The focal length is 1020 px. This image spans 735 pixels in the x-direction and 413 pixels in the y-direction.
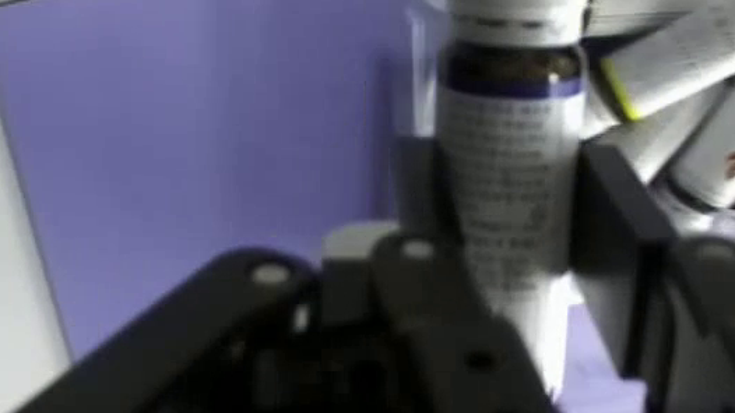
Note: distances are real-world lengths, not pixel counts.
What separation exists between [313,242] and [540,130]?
0.654 ft

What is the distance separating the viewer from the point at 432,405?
94 mm

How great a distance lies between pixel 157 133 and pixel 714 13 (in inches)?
7.21

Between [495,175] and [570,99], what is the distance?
1.7 cm

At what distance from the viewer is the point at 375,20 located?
13.20 inches

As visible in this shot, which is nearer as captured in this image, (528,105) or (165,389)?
(165,389)

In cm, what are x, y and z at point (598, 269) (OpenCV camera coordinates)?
(3.6, 1.0, 16.5)

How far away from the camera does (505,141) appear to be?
16.2 cm

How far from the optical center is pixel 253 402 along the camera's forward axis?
0.120 meters

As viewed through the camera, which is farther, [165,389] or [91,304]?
[91,304]

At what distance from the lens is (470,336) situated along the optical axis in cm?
10.5

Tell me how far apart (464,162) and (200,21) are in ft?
0.576

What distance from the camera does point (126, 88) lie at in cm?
31.8

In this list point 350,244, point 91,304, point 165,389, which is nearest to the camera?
point 165,389

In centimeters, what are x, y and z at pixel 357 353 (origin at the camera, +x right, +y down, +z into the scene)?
(-0.1, 1.7, 12.2)

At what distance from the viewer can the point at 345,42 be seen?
1.098 feet

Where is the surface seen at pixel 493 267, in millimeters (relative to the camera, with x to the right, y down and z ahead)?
(20, 9, 166)

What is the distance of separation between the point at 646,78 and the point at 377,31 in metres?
0.089

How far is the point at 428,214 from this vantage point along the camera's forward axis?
144mm

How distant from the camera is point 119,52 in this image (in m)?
0.314

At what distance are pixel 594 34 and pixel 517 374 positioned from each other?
260 mm

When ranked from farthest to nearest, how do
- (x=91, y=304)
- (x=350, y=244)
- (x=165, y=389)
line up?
(x=91, y=304) → (x=350, y=244) → (x=165, y=389)
